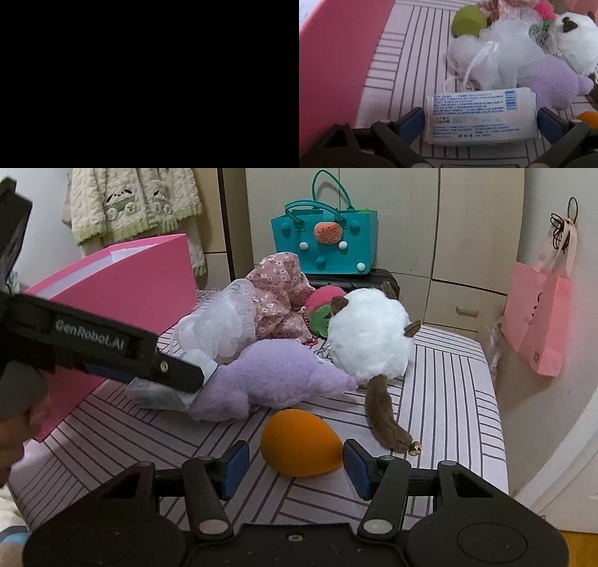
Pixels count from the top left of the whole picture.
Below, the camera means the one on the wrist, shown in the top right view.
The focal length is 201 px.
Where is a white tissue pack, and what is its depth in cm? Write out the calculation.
Position in the image: (482, 115)
Edge pixels: (478, 91), (482, 145)
Span in pixels = √((482 - 478)² + (145 - 91)²) = 54 px
True span ≈ 3.8 cm
Distance = focal length · true span / span in pixels = 201 · 3.8 / 54 = 14.1 cm
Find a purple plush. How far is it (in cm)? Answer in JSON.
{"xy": [552, 80], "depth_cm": 17.8}
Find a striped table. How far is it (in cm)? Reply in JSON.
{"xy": [412, 48], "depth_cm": 20.7}
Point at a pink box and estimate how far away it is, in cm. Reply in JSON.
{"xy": [342, 37], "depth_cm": 10.5}
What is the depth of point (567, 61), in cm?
22.4
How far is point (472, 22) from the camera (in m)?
0.211
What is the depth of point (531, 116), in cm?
13.6
